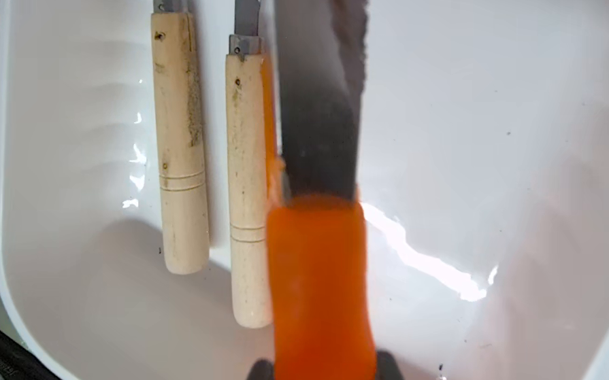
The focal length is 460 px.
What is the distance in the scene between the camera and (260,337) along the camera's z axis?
0.27m

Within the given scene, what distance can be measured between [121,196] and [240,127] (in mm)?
107

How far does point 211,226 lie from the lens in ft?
0.87

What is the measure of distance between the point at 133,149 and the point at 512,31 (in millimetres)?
209

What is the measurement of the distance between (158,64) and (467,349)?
197 millimetres

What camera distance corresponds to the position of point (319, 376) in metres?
0.08

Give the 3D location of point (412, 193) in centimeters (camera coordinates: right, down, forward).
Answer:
(5.1, 0.1, 21.4)

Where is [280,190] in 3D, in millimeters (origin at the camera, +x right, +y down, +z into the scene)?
(-4, 0, 79)

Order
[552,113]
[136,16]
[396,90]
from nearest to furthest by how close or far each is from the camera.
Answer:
[552,113] → [396,90] → [136,16]

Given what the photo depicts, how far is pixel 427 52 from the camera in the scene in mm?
192

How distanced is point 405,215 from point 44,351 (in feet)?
0.62

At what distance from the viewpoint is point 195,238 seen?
25.1 centimetres

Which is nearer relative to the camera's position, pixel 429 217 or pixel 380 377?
pixel 380 377

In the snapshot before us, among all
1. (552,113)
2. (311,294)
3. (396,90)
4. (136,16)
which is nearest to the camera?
(311,294)

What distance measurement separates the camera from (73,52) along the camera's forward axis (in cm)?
21.9

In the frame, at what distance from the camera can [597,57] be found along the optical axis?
16.1 centimetres

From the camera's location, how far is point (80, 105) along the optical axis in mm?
236

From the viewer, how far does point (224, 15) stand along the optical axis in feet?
0.74

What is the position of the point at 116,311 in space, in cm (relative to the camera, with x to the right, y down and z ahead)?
(-10.2, 6.0, 26.5)

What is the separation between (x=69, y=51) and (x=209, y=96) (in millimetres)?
68

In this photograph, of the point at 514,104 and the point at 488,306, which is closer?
the point at 514,104

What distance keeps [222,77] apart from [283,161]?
6.79 inches

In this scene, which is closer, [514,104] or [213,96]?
[514,104]
